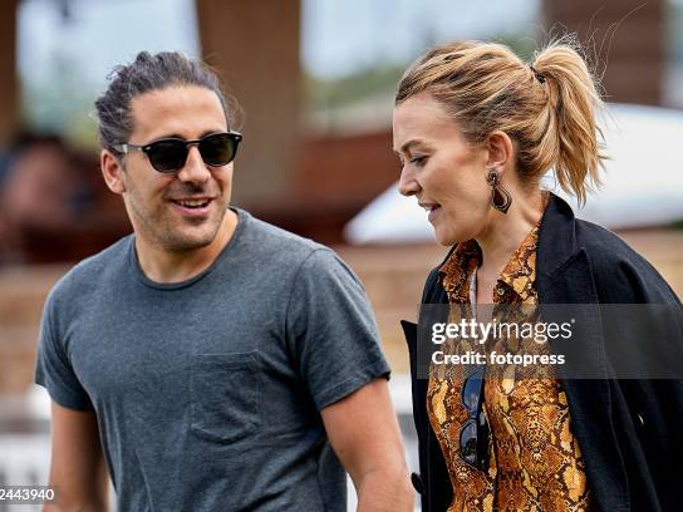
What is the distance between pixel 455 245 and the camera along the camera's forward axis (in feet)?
17.9

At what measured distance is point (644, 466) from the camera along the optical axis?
4725mm

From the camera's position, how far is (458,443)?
505cm

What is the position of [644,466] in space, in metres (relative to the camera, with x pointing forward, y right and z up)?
(4.73, 0.50, -0.34)

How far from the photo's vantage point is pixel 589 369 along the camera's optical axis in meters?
4.80

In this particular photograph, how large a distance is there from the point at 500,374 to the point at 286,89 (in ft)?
76.3

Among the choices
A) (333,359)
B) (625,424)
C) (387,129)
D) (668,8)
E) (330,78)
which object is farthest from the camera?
(330,78)

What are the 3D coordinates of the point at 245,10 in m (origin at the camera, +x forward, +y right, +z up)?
(27.13, -0.90, 2.31)

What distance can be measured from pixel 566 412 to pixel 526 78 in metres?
0.75

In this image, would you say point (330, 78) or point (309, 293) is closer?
point (309, 293)

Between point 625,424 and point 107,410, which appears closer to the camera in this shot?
point 625,424

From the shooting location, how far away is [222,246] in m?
6.21

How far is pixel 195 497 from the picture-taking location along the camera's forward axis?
19.2ft

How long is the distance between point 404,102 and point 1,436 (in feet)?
32.2

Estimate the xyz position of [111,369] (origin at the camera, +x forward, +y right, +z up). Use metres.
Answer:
(6.08, -0.48, -0.24)

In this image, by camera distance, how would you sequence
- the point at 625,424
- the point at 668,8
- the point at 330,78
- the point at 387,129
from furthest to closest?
the point at 330,78
the point at 387,129
the point at 668,8
the point at 625,424

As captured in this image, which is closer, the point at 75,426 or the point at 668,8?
the point at 75,426

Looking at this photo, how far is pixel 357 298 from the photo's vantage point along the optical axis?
5.95 m

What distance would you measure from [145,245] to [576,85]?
1.37 m

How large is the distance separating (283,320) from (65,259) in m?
21.2

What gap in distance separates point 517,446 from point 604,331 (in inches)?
9.5

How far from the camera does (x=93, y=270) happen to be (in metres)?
6.54

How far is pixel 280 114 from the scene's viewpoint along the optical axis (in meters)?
28.3
